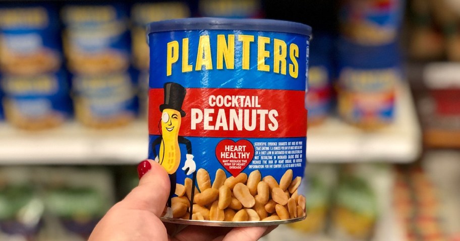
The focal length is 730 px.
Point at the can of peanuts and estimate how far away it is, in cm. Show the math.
Pixel: (230, 119)
Edges: (221, 19), (239, 225)
Span in pixels = √((239 − 221)² + (225 − 19)²) = 207 px
Real span ≈ 12.8 cm
Distance from the camera = focal length × real span / span in pixels = 730 × 12.8 / 207 = 45.1 cm
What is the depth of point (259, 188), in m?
0.45
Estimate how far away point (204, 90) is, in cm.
44.8
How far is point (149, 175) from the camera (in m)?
0.46
